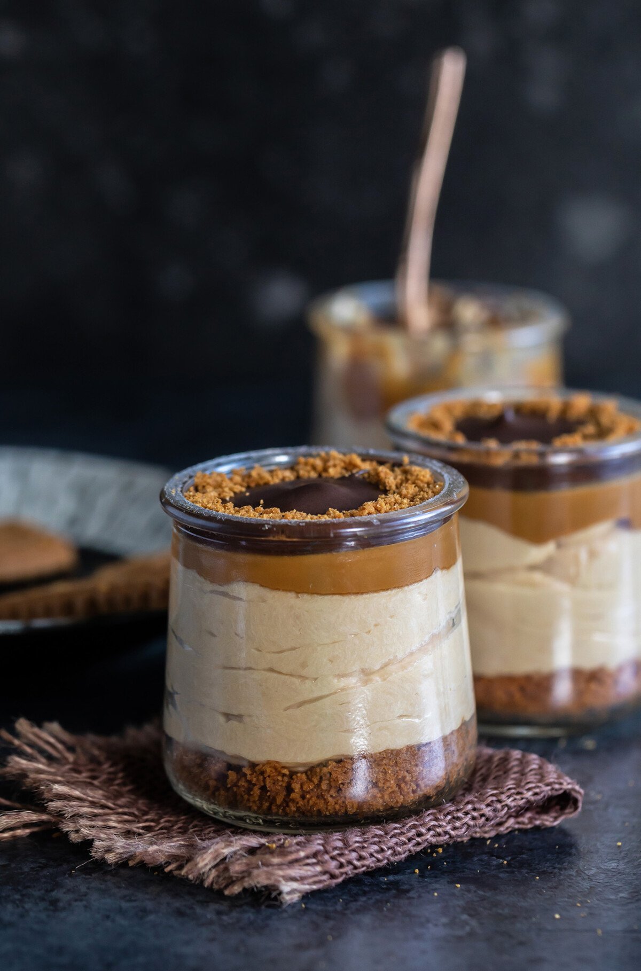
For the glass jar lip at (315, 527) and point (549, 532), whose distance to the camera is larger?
point (549, 532)
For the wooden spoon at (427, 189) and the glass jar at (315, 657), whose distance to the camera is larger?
the wooden spoon
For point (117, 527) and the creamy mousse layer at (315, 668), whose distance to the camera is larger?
point (117, 527)
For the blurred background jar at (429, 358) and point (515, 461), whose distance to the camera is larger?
the blurred background jar at (429, 358)
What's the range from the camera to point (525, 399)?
19.9 in
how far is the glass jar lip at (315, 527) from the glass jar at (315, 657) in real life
1.1 in
